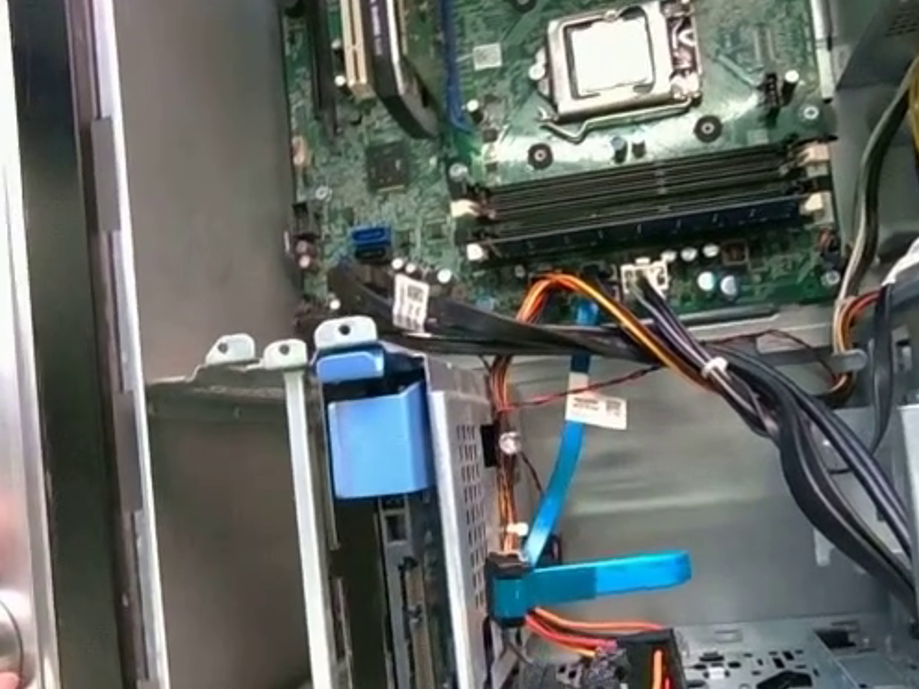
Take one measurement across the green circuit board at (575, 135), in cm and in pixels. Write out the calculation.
Physical size: about 24.4 cm
Edge pixels: (293, 135), (827, 135)
Apparent size = 827 - 293 = 534 px
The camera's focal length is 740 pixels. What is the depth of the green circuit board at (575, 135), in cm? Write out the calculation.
Depth = focal length * physical size / apparent size = 740 * 24.4 / 534 = 33.8 cm
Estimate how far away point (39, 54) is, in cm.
19.6
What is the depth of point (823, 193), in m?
0.31
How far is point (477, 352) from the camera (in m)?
0.28
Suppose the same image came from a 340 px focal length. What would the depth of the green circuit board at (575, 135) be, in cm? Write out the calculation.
Depth = focal length * physical size / apparent size = 340 * 24.4 / 534 = 15.5 cm
